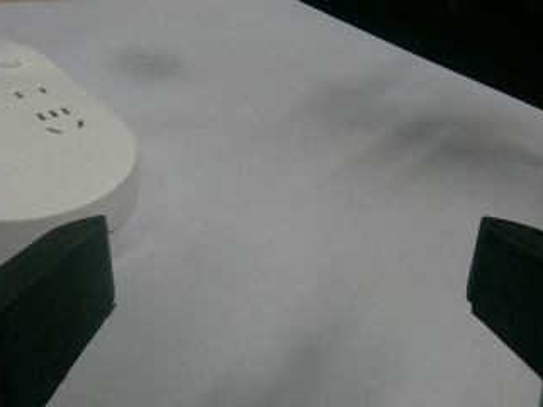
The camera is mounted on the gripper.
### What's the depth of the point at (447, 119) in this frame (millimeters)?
The camera is 394 millimeters from the point at (447, 119).

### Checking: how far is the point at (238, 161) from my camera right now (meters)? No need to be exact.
Looks like 0.25 meters.

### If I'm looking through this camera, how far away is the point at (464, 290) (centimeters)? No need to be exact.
The point at (464, 290) sits about 21 centimeters away.

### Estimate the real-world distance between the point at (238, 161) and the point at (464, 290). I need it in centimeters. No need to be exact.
I get 16 centimeters.

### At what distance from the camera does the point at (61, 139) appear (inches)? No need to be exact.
Close to 7 inches.

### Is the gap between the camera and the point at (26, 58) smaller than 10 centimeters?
no

